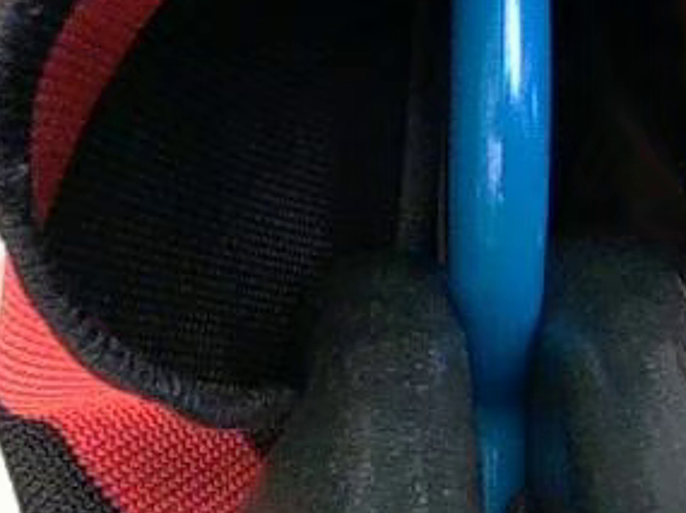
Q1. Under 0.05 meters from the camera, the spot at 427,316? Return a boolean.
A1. false

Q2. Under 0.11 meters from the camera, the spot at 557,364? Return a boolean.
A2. true

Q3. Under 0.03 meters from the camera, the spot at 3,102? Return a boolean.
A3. false

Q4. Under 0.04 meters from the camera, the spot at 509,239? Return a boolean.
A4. false

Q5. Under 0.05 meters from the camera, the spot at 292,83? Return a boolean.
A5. false

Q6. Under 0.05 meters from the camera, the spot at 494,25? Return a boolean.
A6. false

